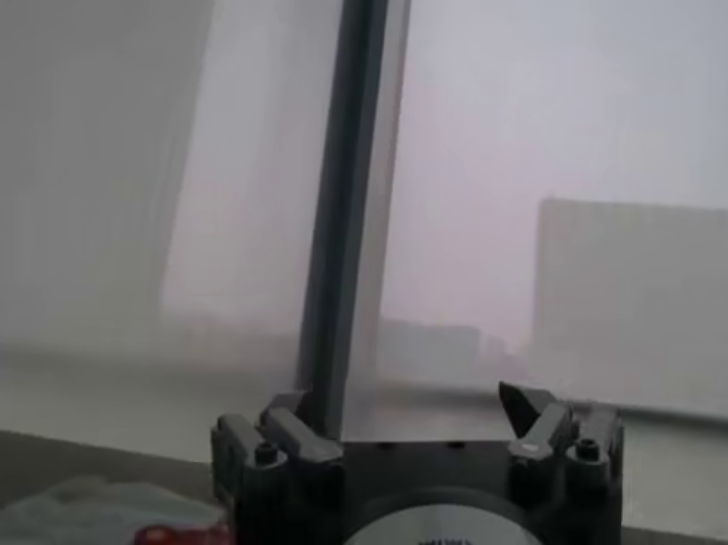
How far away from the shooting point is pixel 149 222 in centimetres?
83.5

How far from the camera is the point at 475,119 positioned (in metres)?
0.768

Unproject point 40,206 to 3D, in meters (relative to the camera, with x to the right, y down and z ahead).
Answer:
(-0.550, -0.112, 0.864)

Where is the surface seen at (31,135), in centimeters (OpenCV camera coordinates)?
(-57.6, -23.8, 88.2)

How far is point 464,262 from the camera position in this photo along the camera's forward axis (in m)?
0.737

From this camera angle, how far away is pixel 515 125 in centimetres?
75.8

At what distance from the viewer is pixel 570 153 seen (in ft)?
2.427

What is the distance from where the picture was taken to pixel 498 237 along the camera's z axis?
2.417 ft

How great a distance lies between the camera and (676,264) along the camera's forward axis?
0.678 metres

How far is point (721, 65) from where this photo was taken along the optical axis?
70.1 cm

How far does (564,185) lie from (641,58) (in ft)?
0.781

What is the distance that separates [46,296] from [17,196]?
0.621 ft

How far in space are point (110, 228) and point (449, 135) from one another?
1.908 ft

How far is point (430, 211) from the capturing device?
0.757 metres

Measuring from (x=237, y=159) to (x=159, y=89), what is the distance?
18.9 centimetres

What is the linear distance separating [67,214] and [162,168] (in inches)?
7.13

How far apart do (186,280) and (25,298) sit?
27.5cm

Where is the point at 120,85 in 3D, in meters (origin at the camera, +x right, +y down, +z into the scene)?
(-0.416, -0.322, 0.865)
